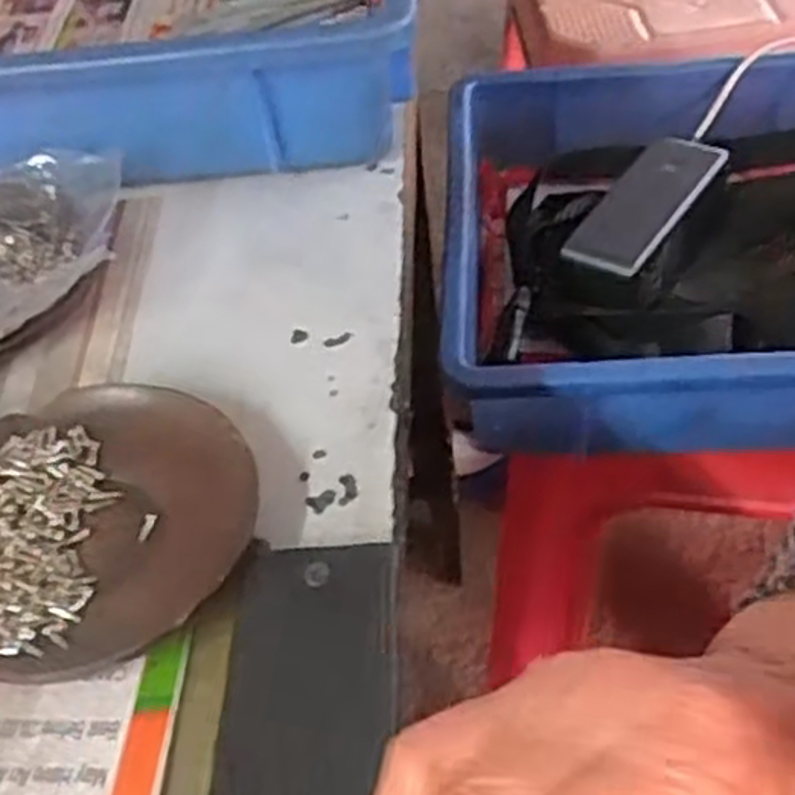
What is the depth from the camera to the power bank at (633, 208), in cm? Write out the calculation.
Edge pixels: (696, 139), (590, 269)
True span across the line of sight ≈ 10.0 cm
Span in pixels = √((696 - 590)² + (269 - 139)²) = 168 px
Focal length ≈ 1020 px
Distance = focal length × true span / span in pixels = 1020 × 10.0 / 168 = 60.7 cm
